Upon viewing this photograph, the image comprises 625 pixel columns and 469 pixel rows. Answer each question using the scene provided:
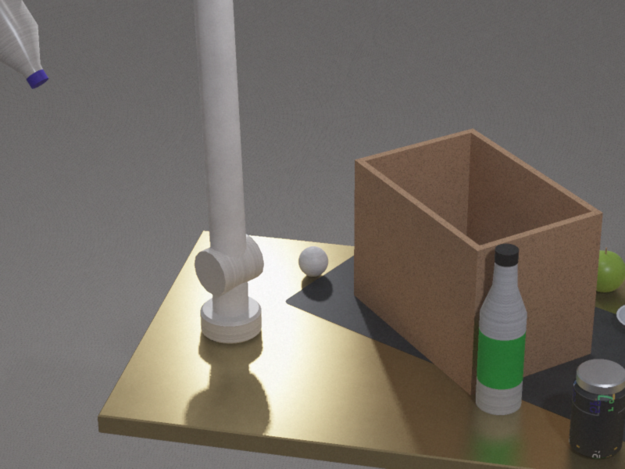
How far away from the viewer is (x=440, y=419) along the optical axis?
2.201 meters

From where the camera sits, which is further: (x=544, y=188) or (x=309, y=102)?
(x=309, y=102)

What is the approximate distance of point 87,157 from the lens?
4825 millimetres

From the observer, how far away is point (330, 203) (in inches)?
179.94

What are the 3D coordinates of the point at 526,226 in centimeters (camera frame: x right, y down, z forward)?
(30.1, -1.2, 237.6)

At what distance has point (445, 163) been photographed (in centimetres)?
244.4

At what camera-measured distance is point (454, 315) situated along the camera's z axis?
7.326 feet

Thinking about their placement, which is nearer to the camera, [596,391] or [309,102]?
[596,391]

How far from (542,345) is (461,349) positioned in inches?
4.69

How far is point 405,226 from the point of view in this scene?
2288 millimetres

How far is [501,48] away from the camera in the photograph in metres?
5.502

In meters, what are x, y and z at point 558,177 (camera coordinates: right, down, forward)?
(0.684, -0.159, 4.700)

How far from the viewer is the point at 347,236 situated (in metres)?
4.410

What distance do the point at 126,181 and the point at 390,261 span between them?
2428 millimetres

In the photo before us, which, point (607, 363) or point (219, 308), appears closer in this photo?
point (607, 363)

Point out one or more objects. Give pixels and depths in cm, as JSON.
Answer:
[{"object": "bottle", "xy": [501, 338], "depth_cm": 215.0}]

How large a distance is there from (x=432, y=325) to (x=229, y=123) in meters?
0.388

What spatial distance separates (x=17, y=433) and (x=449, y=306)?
1.668m
